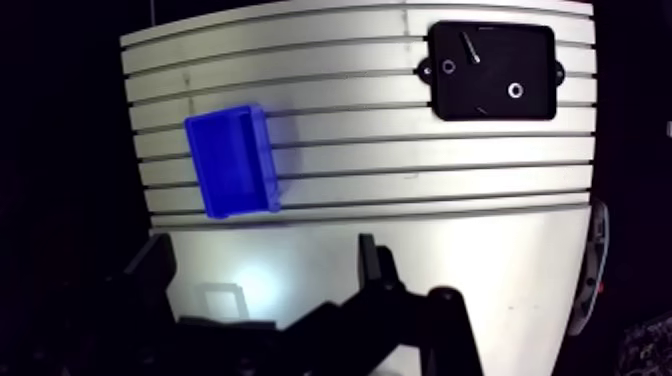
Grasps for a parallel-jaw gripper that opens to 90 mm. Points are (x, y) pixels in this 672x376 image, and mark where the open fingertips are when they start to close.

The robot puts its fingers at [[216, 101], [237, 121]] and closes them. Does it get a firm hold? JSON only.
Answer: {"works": false, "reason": "off_balance"}

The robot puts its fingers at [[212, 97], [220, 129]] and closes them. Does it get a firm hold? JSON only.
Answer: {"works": true}

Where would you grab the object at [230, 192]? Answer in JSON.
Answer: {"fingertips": [[253, 154], [277, 151]]}

